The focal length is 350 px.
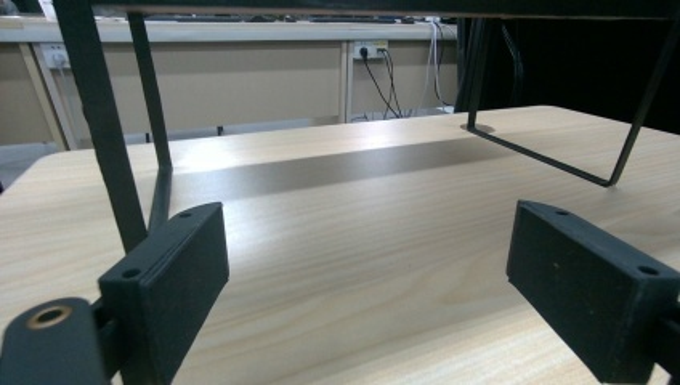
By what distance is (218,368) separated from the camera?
0.575 feet

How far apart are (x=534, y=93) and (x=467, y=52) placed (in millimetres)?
310

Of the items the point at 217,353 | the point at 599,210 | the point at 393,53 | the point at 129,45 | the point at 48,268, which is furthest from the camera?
the point at 393,53

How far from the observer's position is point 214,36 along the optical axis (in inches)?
44.60

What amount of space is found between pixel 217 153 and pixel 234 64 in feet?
2.902

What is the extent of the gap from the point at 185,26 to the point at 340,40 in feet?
1.789

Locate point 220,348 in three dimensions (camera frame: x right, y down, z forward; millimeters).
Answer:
(-64, 83, 186)

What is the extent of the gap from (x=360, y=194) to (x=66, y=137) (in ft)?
4.063

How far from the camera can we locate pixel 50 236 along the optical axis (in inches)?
11.26

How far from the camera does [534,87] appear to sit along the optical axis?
1.147m

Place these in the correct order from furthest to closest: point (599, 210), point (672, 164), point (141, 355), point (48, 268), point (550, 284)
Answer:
point (672, 164) → point (599, 210) → point (48, 268) → point (550, 284) → point (141, 355)

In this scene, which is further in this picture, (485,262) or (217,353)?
(485,262)

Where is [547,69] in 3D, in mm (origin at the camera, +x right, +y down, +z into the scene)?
(659, -392, 1097)

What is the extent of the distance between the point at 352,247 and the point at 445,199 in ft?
0.429

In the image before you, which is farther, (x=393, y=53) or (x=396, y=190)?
(x=393, y=53)

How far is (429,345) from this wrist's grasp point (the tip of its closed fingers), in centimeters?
11.6

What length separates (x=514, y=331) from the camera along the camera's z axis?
0.201 metres

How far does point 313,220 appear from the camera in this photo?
0.309 m

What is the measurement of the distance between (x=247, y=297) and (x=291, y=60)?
1202mm

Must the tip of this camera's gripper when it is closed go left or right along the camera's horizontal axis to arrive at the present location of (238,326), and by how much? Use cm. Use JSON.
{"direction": "left", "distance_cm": 6.8}

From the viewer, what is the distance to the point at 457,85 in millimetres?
1569

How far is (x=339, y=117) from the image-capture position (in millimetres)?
1452

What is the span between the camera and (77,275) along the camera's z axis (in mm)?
244

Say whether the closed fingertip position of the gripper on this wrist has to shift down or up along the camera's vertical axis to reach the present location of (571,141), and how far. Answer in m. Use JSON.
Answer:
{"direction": "up", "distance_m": 0.087}

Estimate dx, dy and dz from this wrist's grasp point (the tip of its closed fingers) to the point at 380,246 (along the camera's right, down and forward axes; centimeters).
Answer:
(2.3, 3.5, 16.2)

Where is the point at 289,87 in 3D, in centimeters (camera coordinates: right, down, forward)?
(-19.2, -40.1, 132.2)
